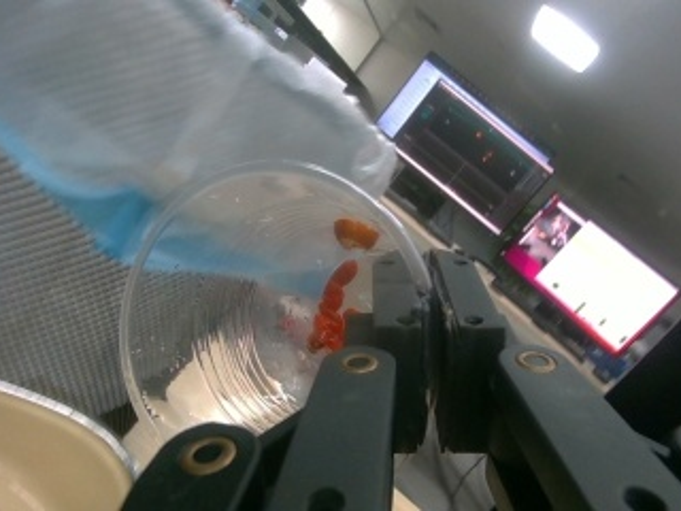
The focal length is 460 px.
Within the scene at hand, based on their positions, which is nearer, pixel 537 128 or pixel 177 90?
pixel 177 90

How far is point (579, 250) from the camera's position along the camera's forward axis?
1747 millimetres

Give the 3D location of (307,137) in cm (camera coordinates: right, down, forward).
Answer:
(-1.2, -4.3, 16.9)

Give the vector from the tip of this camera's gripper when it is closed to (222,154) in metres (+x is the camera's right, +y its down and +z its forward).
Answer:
(-0.057, -0.042, 0.047)

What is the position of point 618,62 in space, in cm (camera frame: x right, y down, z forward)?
(161.0, -111.7, 254.7)

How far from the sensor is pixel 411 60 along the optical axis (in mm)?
3512

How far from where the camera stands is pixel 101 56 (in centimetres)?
14.6

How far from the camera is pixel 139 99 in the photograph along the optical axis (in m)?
0.150

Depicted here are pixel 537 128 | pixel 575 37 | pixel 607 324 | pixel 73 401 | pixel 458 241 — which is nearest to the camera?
pixel 73 401

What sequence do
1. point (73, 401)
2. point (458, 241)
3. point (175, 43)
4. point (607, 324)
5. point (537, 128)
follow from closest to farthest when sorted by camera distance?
point (175, 43), point (73, 401), point (607, 324), point (458, 241), point (537, 128)

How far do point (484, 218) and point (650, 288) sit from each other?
0.688 meters

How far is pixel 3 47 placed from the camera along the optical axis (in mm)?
141

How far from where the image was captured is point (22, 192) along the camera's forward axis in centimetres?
18.0

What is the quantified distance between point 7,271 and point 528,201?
1.968m

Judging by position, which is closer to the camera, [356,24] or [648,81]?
[648,81]

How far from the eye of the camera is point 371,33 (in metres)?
3.603

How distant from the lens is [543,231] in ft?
5.949

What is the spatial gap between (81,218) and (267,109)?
0.069 meters

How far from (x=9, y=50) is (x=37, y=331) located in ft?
0.402

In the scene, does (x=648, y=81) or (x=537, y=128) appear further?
(x=537, y=128)

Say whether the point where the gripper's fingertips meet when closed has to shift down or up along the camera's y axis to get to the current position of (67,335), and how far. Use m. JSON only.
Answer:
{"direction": "down", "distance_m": 0.028}

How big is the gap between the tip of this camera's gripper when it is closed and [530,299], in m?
1.871

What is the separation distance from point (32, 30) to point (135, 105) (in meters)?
0.032

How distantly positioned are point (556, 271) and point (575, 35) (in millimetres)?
1567

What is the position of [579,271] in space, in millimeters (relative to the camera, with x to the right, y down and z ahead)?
(939, 63, 1739)

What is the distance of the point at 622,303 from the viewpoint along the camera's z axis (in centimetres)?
165.8

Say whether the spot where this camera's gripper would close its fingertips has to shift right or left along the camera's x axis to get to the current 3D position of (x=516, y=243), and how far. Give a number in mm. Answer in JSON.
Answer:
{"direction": "right", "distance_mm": 711}
